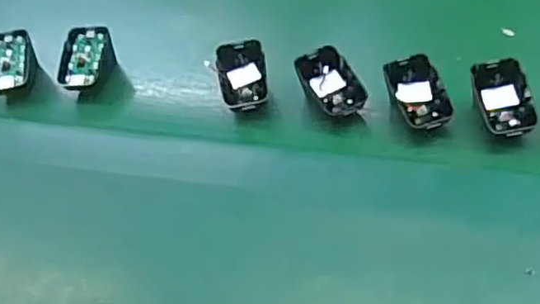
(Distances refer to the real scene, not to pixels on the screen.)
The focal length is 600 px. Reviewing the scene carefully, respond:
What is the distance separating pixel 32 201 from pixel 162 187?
0.114 meters

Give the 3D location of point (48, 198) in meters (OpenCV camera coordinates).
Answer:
(-0.188, 0.041, 0.534)

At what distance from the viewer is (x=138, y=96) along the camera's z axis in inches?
24.32

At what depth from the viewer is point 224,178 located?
19.99 inches

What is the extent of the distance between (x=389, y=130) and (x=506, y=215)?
0.138 m

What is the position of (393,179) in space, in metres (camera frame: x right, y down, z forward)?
(0.099, 0.023, 0.468)

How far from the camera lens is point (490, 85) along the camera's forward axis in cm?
49.0

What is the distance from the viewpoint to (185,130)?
1.892ft

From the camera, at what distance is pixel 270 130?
0.555 m

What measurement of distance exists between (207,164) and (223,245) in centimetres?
9.5

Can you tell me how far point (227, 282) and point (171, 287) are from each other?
0.041m

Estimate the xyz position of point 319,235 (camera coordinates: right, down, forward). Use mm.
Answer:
(38, 64, 449)

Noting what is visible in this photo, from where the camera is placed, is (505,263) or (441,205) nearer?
(505,263)

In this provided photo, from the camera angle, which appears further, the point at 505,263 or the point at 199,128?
the point at 199,128

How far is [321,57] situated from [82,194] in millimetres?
239

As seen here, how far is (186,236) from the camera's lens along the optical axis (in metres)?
0.466

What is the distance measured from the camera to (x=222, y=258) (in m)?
0.446

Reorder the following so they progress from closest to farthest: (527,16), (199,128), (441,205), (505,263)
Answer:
1. (505,263)
2. (441,205)
3. (199,128)
4. (527,16)

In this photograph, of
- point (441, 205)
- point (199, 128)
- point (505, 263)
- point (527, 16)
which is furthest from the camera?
point (527, 16)

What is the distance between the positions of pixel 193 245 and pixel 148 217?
5.3 centimetres

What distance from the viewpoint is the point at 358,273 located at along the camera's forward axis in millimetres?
420

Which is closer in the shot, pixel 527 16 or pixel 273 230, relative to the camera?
pixel 273 230

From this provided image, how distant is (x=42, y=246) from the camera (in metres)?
0.487
